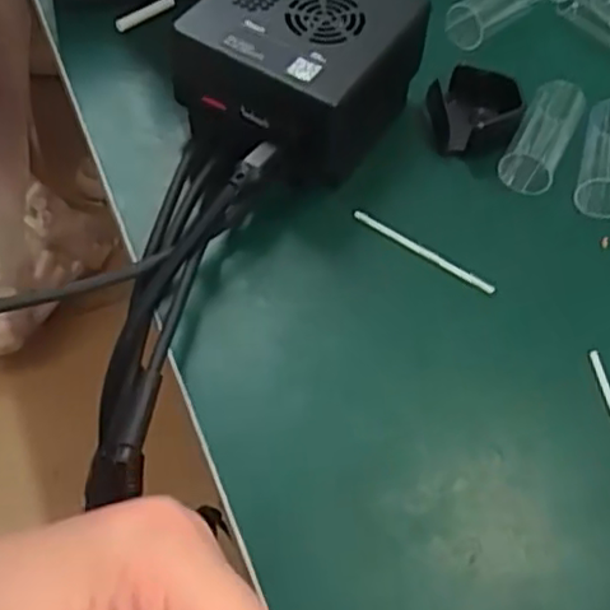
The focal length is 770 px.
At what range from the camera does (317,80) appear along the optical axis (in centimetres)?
26.9

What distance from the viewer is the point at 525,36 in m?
0.367

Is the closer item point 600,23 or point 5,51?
point 600,23

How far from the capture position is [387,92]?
299 millimetres

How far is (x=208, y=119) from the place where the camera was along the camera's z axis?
11.66 inches

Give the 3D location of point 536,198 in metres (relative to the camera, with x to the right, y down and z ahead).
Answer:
(0.092, -0.043, 0.305)

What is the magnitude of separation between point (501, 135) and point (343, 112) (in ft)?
0.259

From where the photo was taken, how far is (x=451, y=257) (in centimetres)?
28.7

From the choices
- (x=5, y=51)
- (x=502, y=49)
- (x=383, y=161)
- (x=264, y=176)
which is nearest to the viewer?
(x=264, y=176)

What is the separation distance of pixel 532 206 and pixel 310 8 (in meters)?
0.116

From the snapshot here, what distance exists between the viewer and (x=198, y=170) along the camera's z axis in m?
0.296

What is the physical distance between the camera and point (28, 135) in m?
1.022

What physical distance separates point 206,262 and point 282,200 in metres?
0.040

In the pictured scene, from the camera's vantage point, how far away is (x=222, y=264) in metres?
0.289

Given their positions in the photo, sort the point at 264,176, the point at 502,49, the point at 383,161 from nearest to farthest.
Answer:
the point at 264,176 < the point at 383,161 < the point at 502,49

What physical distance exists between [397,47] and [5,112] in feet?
2.736

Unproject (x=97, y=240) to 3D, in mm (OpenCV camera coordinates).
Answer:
(-303, -96, 1113)

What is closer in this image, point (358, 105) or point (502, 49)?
point (358, 105)

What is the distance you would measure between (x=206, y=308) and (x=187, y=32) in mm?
101

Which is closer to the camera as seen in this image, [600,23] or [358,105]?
[358,105]

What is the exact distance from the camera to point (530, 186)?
305 mm

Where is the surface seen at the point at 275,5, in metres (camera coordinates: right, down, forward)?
(-0.011, -0.114, 0.289)

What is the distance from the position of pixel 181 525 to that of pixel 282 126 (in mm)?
168
